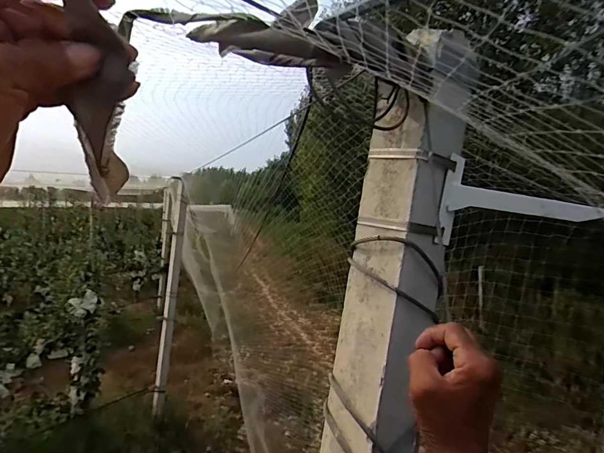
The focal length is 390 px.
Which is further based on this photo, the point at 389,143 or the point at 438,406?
the point at 389,143

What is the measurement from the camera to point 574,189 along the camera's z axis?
510mm

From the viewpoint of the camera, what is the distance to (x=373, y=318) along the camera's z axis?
50.0 centimetres

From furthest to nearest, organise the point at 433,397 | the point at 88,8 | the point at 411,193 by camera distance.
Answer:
the point at 411,193 → the point at 433,397 → the point at 88,8

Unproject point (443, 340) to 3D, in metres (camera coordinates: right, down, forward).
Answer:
(0.138, 0.111, 0.378)

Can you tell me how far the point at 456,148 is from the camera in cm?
50.9

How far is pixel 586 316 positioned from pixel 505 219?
17.8 cm

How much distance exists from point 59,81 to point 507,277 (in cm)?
60.0

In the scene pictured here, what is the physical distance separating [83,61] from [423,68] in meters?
0.384

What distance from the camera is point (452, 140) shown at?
1.654 ft

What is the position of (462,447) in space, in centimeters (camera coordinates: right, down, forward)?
(14.2, 19.5, 34.2)

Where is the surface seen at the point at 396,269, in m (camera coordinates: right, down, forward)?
(0.117, 0.054, 0.479)

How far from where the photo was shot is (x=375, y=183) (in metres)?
0.525

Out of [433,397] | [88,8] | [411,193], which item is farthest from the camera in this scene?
[411,193]

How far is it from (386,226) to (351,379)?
21.1 cm

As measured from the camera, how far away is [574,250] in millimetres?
526

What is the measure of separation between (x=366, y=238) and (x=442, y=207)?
0.105m

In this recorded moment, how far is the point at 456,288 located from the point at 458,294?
1.1 cm

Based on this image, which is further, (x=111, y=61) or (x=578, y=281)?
(x=578, y=281)

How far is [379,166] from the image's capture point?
1.716ft

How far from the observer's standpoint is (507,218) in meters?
0.603

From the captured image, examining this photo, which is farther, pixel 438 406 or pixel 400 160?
pixel 400 160

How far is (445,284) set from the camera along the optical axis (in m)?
0.661
